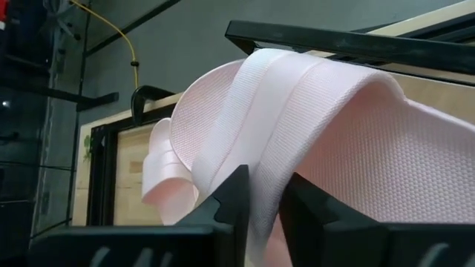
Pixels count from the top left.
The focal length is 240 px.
### what sideways move puts the gripper in line with the pink slide near (287, 112)?
My estimate is 8 mm to the right.

